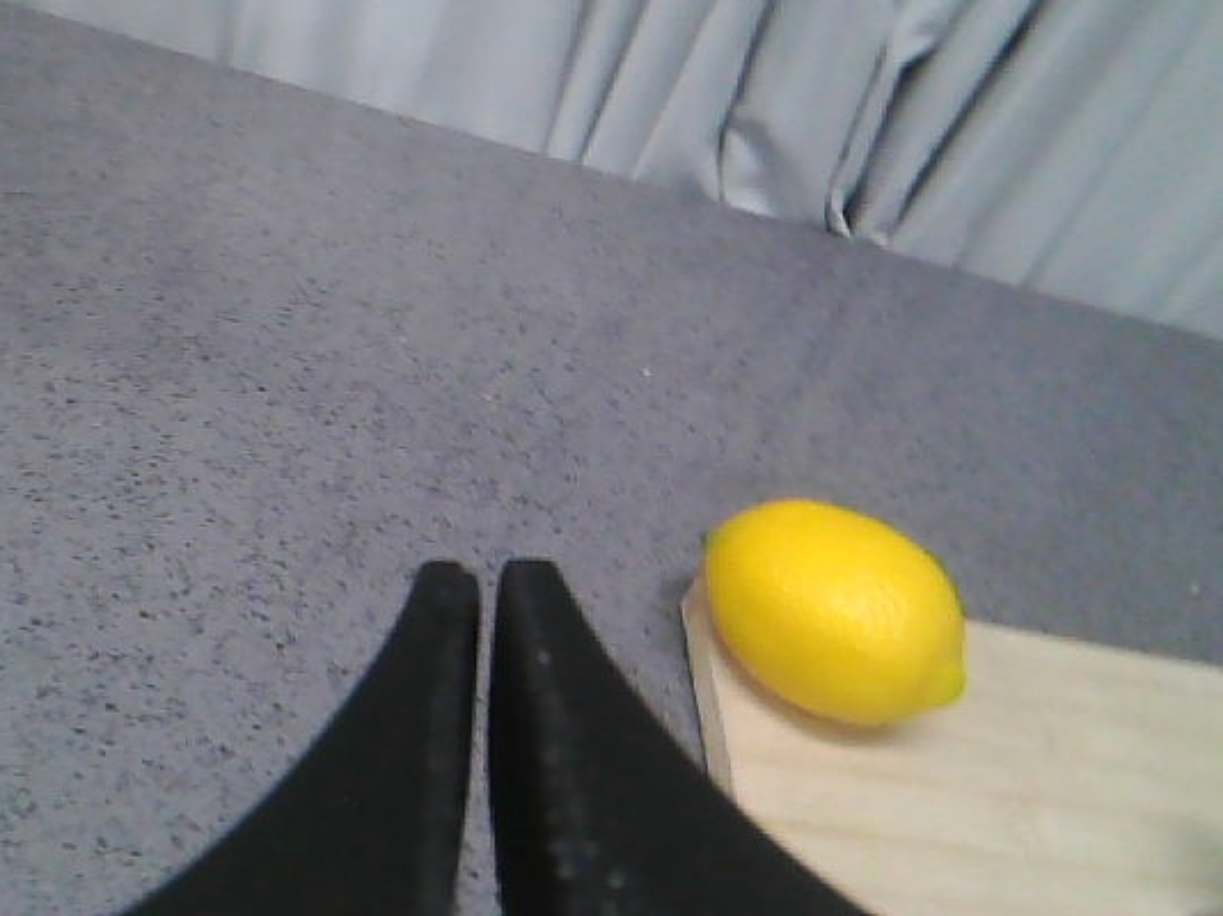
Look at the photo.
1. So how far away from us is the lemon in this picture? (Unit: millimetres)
355 millimeters
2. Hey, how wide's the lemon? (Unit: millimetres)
77 millimeters
